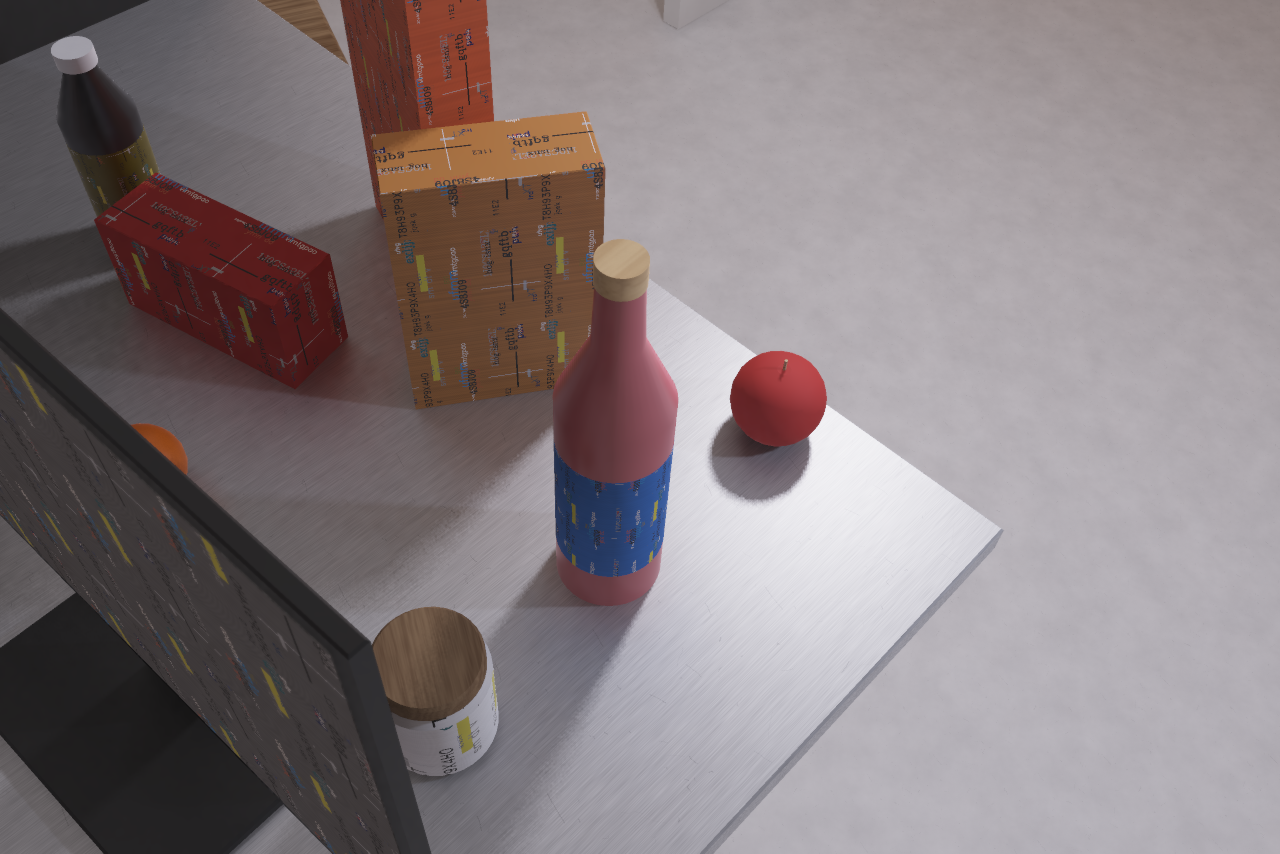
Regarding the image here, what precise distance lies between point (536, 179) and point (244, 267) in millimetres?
259

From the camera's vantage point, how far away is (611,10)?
260.8cm

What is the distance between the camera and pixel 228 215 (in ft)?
3.042

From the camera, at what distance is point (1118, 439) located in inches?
75.61

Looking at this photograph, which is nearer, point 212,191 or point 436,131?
point 436,131

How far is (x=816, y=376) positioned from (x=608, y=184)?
143.1cm

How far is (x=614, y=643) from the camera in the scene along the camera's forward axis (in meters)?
0.818

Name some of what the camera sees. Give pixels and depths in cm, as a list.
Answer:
- box [225, 278]: 88.5 cm
- jar [438, 689]: 68.9 cm

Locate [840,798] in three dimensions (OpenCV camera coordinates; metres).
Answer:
(0.260, 0.481, 1.531)

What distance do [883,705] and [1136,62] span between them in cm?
169.0

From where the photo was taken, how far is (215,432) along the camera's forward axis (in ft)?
3.001

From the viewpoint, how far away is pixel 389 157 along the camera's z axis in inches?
30.90

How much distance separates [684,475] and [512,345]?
165 mm

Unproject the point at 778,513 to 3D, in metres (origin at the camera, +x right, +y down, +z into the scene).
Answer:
(0.104, 0.065, 0.891)

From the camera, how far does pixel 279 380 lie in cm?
94.7

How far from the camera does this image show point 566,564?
0.819 m

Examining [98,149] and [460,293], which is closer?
[460,293]

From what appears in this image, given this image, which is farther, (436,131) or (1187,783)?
(1187,783)
